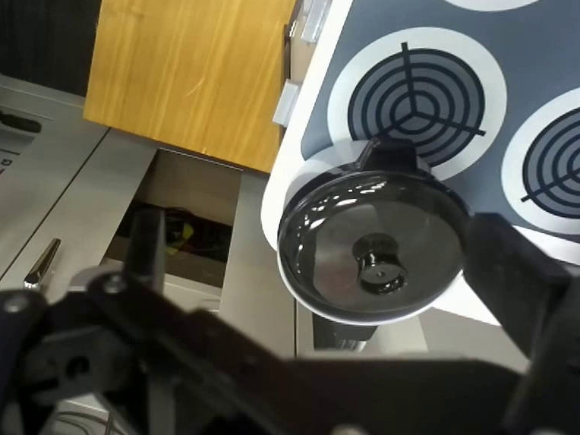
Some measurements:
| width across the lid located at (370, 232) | 12.0 centimetres |
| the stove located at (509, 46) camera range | 35.6 centimetres |
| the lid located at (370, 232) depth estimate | 33.7 centimetres |
